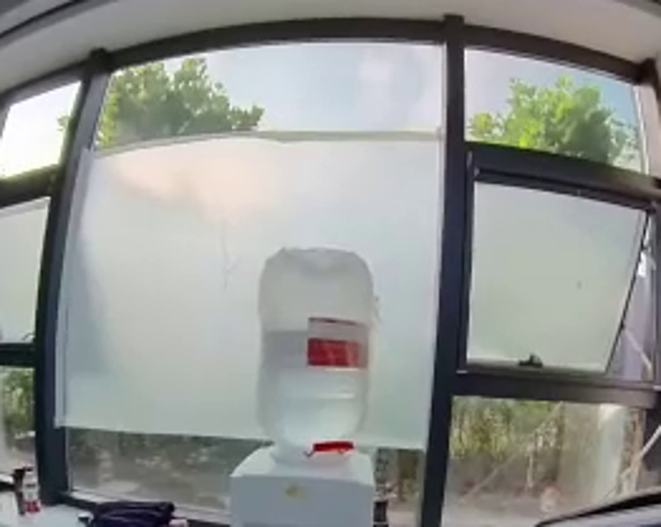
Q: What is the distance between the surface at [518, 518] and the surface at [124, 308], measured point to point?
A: 1.86 m.
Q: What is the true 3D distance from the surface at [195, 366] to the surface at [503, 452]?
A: 1.26 m.
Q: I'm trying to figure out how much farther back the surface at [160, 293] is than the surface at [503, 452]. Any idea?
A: 0.30 m.
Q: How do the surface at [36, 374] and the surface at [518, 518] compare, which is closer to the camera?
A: The surface at [518, 518].
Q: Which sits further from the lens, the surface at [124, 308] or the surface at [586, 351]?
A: The surface at [124, 308].
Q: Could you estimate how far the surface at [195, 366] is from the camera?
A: 1.44 m.
